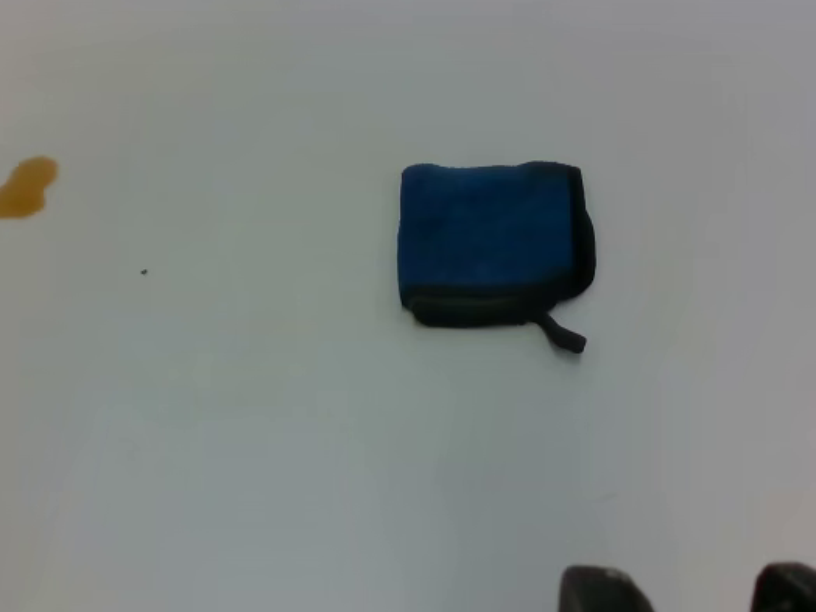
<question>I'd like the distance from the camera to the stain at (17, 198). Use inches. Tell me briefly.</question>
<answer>The camera is 24.9 inches from the stain at (17, 198).</answer>
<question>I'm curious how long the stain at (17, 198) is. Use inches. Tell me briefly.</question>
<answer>That's around 2.2 inches.</answer>
